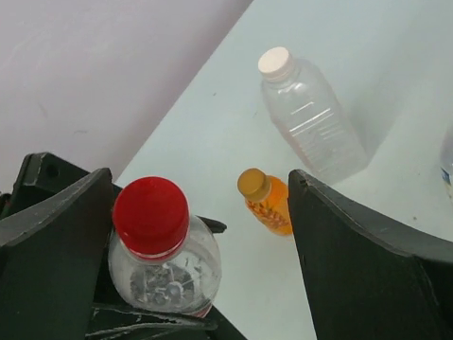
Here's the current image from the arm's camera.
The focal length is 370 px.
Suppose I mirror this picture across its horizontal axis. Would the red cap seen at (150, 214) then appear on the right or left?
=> left
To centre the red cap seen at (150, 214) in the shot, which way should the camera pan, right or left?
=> left
